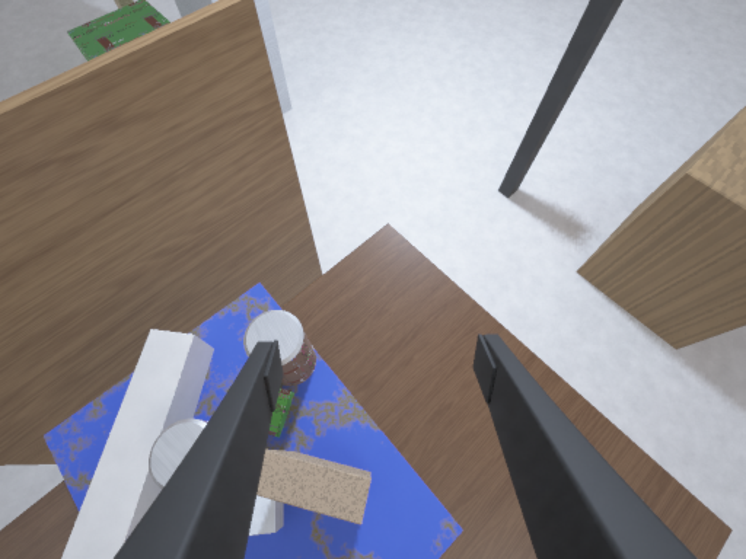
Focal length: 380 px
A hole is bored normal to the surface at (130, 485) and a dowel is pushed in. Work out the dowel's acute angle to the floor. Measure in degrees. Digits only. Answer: 90
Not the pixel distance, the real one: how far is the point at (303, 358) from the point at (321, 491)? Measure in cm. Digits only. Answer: 16
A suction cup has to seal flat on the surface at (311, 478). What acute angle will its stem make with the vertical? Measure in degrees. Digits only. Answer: 0
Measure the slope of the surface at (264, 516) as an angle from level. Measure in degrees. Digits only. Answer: 0
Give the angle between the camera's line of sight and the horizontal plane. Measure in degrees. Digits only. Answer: 65
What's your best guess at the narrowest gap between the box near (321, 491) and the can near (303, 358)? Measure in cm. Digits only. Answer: 8
